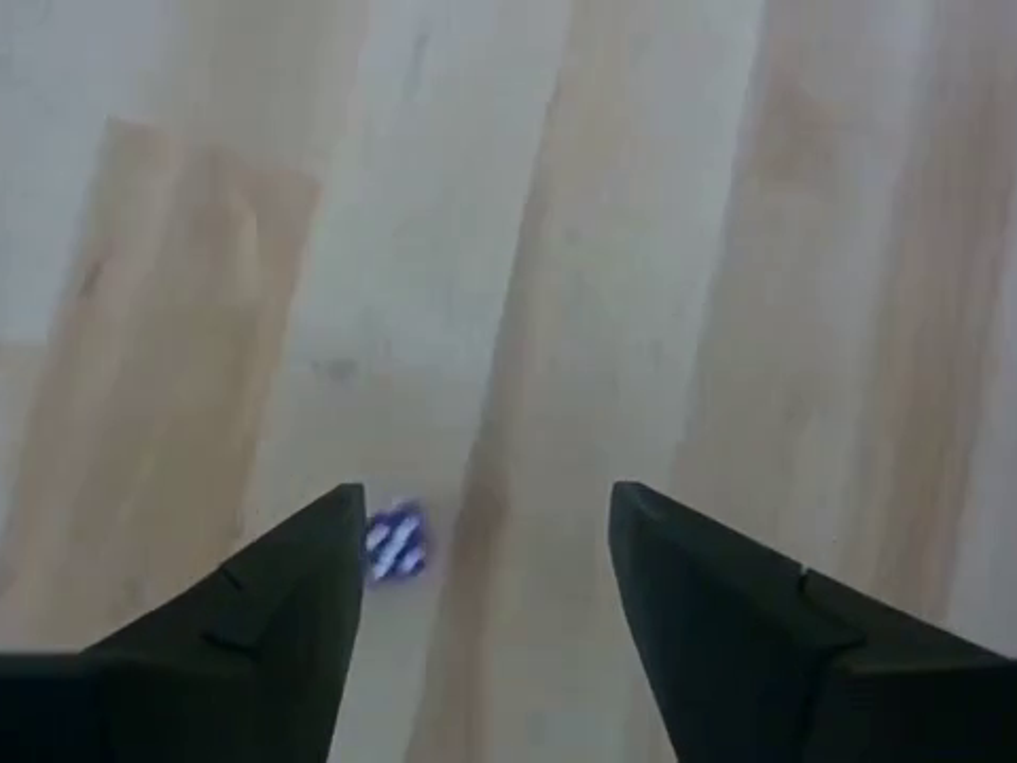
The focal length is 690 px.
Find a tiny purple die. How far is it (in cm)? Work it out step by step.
Pixel: (397, 543)
Edges: (391, 509), (400, 579)
Size in pixels = sqrt((400 - 391)^2 + (579 - 509)^2) = 71 px
Real size ≈ 1.4 cm
Distance from the camera = focal length * real size / size in pixels = 690 * 1.4 / 71 = 13.6 cm
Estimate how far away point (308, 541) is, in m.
0.08
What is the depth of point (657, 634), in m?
0.09
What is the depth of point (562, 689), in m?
0.15
